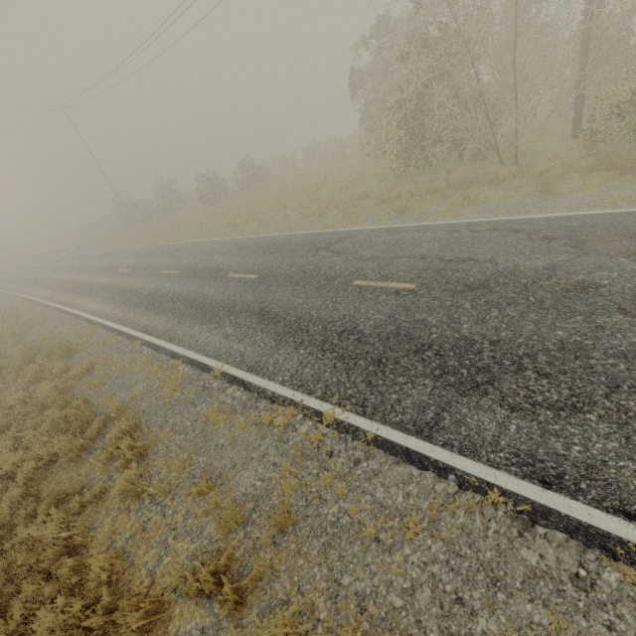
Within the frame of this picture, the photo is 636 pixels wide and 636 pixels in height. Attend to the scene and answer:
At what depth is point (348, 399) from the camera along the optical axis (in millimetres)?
5594

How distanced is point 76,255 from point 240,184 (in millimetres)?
19382

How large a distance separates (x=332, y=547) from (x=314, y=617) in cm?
69

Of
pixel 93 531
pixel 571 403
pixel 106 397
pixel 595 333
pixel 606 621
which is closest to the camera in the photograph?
pixel 606 621

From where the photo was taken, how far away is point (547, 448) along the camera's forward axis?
3.91m

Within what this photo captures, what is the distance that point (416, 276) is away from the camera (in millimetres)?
7742

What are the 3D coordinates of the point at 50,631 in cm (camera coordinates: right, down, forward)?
(-363, 425, 431)

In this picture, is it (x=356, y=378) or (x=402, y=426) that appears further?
(x=356, y=378)

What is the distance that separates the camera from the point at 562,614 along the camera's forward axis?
2.96 m

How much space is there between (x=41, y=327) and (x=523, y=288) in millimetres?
21192

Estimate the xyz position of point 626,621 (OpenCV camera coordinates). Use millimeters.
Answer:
(2716, 2672, 2799)

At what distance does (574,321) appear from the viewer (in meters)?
5.14

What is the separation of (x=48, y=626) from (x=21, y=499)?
3.65 m

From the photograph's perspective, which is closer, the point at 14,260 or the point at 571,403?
the point at 571,403

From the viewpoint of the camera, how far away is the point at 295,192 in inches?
809

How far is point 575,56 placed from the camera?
11.8 m

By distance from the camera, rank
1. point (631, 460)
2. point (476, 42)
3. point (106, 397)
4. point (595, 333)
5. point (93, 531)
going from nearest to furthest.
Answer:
1. point (631, 460)
2. point (595, 333)
3. point (93, 531)
4. point (106, 397)
5. point (476, 42)

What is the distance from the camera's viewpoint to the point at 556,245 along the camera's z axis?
6.88m

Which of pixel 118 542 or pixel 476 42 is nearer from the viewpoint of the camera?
pixel 118 542

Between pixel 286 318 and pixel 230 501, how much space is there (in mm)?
4539

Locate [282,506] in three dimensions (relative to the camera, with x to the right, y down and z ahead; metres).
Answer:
(-0.49, 2.62, 4.42)

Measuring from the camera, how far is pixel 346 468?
189 inches
